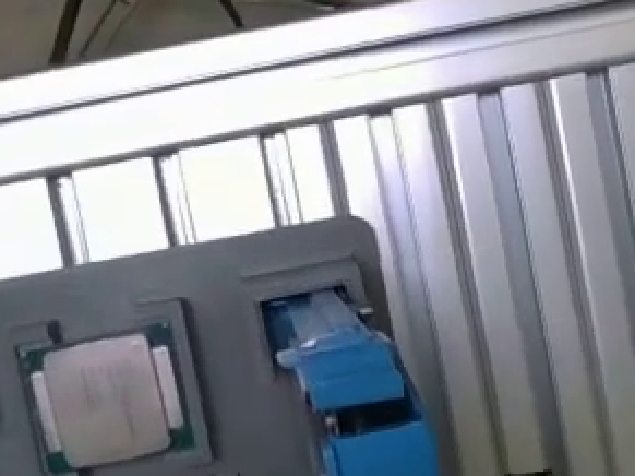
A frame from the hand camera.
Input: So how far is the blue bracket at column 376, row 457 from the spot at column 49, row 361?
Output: 17.3 cm.
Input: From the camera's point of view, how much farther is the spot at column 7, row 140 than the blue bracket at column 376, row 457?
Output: 15.3 cm.
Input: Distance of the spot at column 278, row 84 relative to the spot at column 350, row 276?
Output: 7.6 cm.
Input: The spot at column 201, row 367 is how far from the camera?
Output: 31.1 cm.
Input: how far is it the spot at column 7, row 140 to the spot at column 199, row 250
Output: 8.2 cm.
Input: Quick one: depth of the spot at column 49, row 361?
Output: 30.0 cm.
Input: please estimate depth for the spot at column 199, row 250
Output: 31.5 cm.
